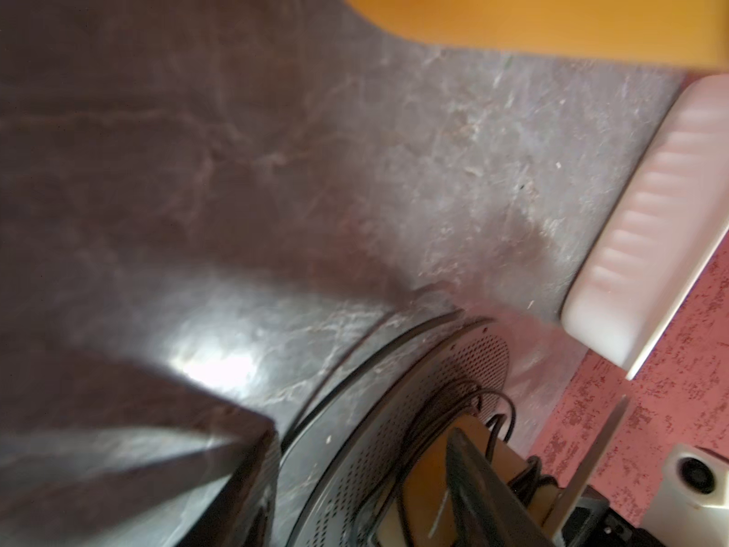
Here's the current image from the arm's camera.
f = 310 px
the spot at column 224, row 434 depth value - 0.083 m
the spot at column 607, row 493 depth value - 0.561 m
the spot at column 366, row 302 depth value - 0.100 m
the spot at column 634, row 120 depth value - 0.206 m
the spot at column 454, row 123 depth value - 0.093 m
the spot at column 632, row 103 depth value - 0.190 m
